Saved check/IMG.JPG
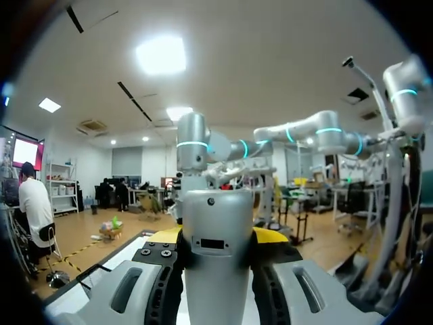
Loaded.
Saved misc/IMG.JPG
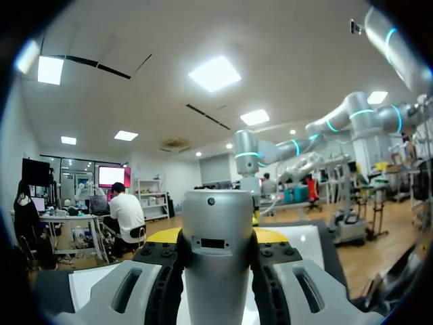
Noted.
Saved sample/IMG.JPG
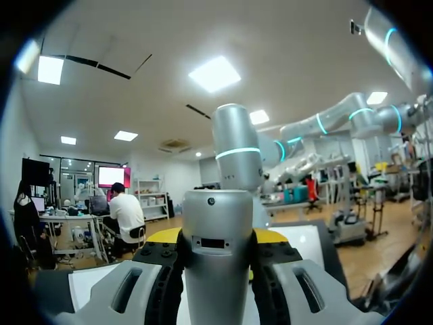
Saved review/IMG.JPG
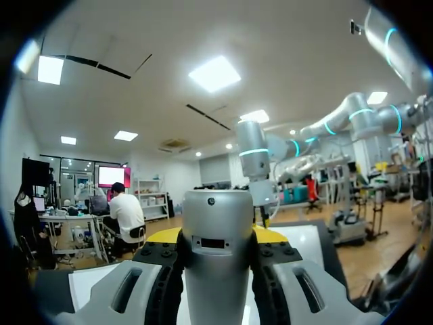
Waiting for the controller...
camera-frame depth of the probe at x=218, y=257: 7 cm
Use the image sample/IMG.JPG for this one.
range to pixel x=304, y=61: 141 cm
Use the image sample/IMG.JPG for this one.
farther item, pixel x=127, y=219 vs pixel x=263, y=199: Pixel x=263, y=199
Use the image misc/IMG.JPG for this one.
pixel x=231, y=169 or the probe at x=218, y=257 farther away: Pixel x=231, y=169
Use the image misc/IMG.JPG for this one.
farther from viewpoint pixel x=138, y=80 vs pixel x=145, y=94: Pixel x=145, y=94
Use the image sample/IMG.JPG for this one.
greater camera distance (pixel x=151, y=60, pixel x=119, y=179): Pixel x=119, y=179
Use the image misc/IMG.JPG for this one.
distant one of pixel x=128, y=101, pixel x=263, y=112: Pixel x=263, y=112
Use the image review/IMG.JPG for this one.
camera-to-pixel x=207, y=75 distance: 173 cm
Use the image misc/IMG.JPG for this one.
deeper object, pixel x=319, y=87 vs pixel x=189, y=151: Pixel x=189, y=151
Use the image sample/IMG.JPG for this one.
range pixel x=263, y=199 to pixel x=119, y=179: 230 cm
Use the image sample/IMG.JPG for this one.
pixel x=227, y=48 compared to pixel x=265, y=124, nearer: Pixel x=227, y=48
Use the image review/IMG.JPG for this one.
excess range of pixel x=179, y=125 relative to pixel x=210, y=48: 201 cm
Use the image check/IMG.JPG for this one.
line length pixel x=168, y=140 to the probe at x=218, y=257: 522 cm
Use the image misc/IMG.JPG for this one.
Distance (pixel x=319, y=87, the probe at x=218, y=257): 315 cm
